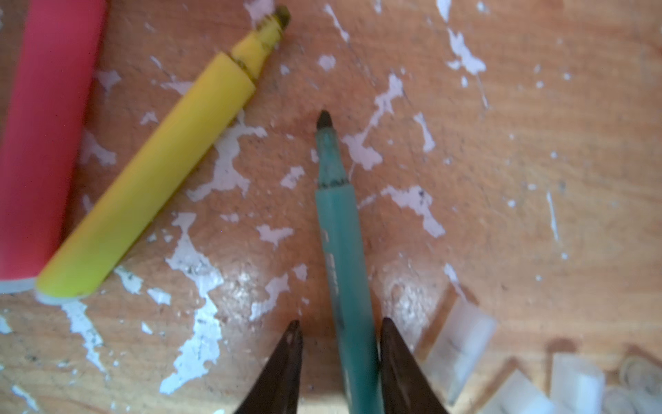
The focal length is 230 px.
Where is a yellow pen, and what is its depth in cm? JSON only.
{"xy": [90, 252], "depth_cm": 7.9}
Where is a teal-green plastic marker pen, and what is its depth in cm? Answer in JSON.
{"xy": [334, 194], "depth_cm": 8.1}
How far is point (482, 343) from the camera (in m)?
0.09
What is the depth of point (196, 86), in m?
0.08
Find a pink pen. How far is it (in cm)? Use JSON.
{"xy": [63, 23], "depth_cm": 7.3}
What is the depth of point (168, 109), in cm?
8.7
